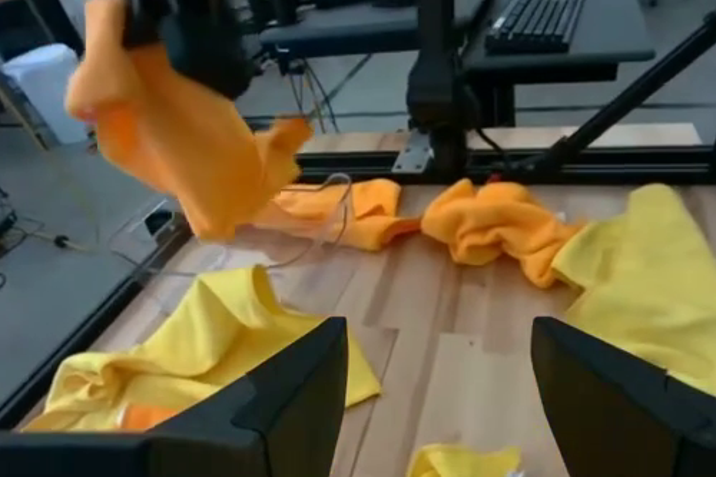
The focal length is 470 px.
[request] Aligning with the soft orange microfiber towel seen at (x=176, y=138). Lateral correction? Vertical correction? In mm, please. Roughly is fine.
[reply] left 178; up 20
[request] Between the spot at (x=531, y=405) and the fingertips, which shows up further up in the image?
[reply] the fingertips
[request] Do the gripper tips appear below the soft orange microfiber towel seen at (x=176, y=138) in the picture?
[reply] yes
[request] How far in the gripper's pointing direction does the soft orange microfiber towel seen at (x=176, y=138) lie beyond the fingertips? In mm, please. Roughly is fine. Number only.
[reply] 258
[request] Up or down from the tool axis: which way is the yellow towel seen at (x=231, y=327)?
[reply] down
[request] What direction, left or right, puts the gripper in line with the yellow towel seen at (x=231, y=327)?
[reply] left
